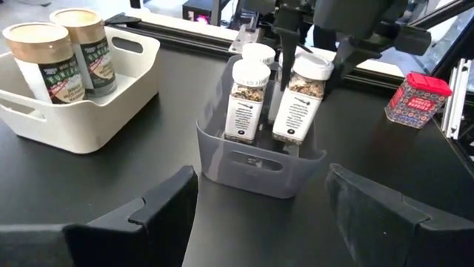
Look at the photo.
> Output the position of the red boxy spice minus the position of the fingertips, along camera axes x right, y up, z backward, in metres.
0.302, 0.093, -0.291
